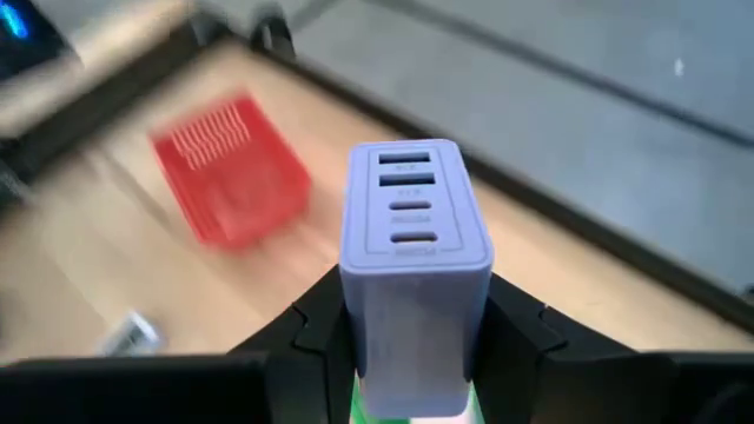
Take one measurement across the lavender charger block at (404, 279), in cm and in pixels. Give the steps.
Actual size ≈ 2.7 cm
Opposite edges: (341, 279), (490, 279)
Size in the image = 490 − 341 = 149 px
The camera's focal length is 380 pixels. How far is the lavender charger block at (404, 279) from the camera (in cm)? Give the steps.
Depth = focal length × actual size ÷ size in the image = 380 × 2.7 ÷ 149 = 6.9 cm
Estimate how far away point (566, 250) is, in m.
0.37
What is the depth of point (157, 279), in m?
0.38
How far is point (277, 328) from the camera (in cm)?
6.6
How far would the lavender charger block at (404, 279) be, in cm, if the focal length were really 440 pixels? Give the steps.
Depth = focal length × actual size ÷ size in the image = 440 × 2.7 ÷ 149 = 8.0 cm
